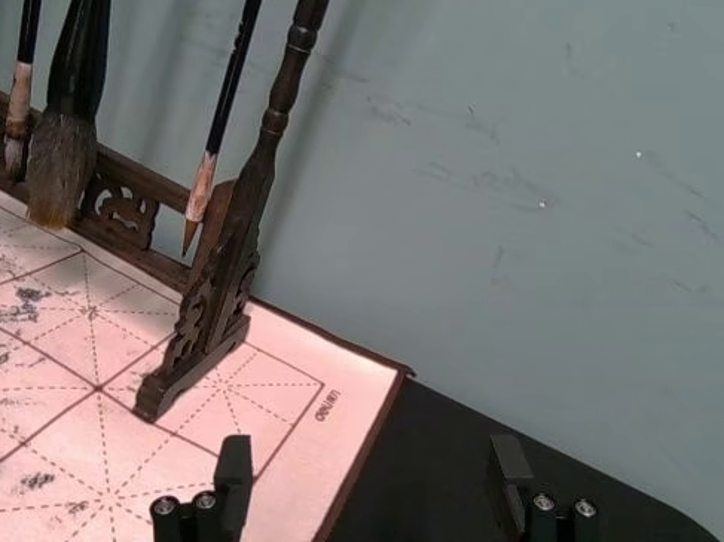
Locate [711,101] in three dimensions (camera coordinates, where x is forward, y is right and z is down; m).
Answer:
(0.339, 0.200, -0.097)

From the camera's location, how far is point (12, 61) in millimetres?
441

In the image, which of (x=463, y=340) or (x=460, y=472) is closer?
(x=460, y=472)

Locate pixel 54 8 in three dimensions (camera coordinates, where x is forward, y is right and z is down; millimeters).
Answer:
(416, -225, -193)

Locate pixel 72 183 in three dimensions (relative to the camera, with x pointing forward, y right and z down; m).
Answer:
(0.305, -0.154, -0.047)

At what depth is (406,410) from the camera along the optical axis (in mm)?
392

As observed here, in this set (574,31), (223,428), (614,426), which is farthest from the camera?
(614,426)

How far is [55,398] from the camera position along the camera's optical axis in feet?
0.96

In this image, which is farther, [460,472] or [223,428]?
[460,472]

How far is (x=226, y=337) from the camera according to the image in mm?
352

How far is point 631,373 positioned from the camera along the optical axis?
1.312ft

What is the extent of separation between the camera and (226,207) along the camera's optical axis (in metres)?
0.30

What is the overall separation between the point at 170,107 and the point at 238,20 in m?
0.08

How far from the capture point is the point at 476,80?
366mm

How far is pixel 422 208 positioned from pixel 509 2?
0.14 m

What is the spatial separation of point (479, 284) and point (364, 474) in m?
0.15

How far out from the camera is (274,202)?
0.42 m

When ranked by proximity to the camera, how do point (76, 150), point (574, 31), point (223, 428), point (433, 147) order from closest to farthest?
point (76, 150)
point (223, 428)
point (574, 31)
point (433, 147)

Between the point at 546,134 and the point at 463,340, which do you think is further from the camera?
the point at 463,340

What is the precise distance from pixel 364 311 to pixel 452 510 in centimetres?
15.5

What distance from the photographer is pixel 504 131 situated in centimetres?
37.1

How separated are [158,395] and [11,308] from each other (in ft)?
0.38

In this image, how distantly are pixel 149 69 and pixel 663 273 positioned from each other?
377 mm
